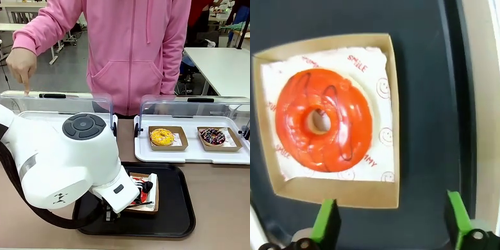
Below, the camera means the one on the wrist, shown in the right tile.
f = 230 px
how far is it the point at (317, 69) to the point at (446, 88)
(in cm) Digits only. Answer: 11.8
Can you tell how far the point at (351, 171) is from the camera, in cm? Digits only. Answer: 22.9
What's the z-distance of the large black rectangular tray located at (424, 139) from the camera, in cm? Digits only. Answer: 21.2
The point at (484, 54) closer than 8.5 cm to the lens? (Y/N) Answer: N.
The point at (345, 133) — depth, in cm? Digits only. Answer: 19.8
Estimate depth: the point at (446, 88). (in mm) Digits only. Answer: 197
